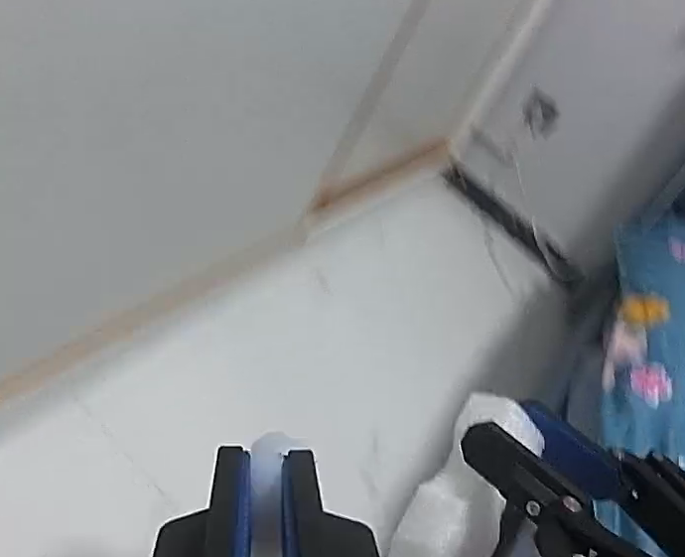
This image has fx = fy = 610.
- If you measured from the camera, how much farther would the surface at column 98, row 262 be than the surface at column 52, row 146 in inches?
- 7.4 inches
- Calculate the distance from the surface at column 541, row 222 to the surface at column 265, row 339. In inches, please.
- 38.7 inches
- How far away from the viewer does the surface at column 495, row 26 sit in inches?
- 49.9 inches
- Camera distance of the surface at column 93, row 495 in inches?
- 28.9 inches
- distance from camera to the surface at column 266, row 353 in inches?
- 41.0 inches
